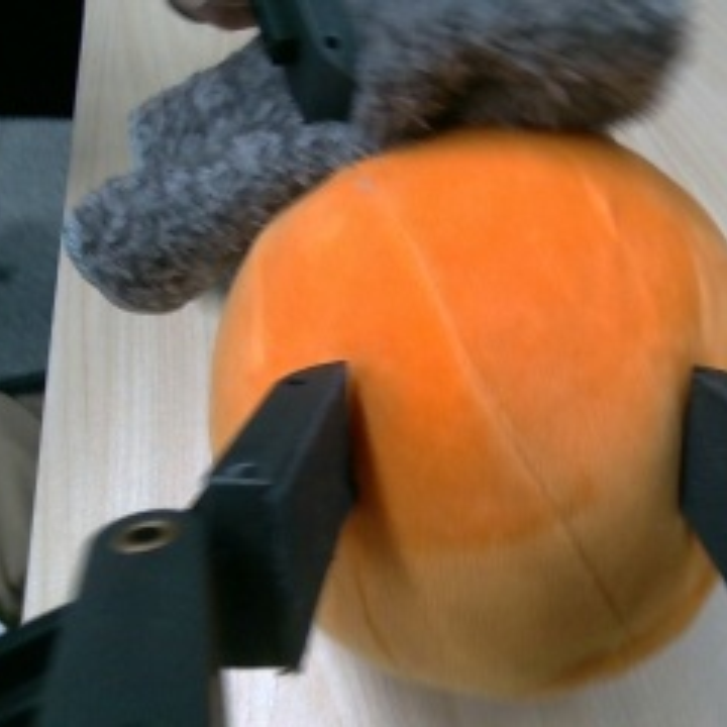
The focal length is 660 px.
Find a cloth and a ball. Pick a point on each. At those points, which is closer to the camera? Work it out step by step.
Cloth: at (186, 195), depth ~ 14.9 cm
Ball: at (507, 319), depth ~ 9.2 cm
Compare the depths: 9.2 < 14.9
Answer: ball
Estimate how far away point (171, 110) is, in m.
0.163
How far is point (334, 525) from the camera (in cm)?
8.6
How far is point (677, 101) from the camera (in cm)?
33.0
